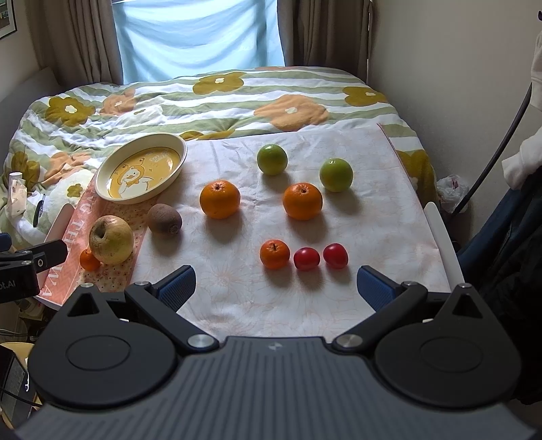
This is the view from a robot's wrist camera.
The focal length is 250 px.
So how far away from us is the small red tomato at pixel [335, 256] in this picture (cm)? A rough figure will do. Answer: Looks like 31 cm.
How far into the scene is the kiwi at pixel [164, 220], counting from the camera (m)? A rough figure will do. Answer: Around 0.34 m.
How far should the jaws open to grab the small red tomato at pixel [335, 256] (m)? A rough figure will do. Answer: Roughly 0.03 m.
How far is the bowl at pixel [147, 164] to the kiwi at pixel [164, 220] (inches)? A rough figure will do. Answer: That's roughly 8 in.
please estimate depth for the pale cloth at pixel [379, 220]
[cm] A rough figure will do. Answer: Estimated at 37 cm.
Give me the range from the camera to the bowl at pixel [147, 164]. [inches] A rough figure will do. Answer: That's 19 in.
